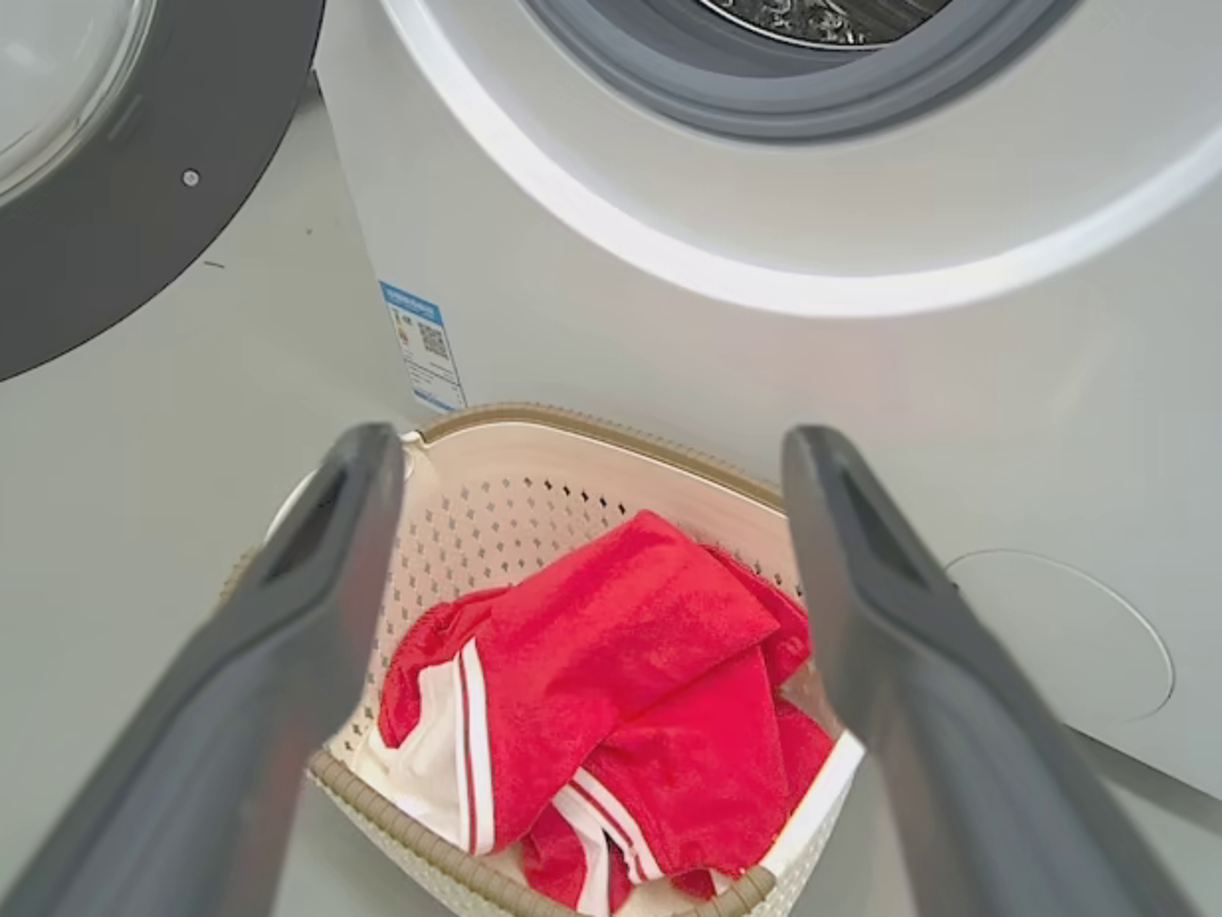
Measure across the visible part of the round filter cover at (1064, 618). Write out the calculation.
Real size: about 10.4 cm
Edges: (1008, 548), (1146, 720)
Size in pixels = sqrt((1146 - 1008)^2 + (720 - 548)^2) = 221 px
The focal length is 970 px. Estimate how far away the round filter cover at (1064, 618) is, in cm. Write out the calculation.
Depth = focal length * real size / size in pixels = 970 * 10.4 / 221 = 45.6 cm
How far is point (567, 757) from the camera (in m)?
0.453
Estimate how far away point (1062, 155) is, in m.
0.351
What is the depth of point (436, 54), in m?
0.520
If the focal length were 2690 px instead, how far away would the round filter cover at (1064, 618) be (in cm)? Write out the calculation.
Depth = focal length * real size / size in pixels = 2690 * 10.4 / 221 = 126.6 cm
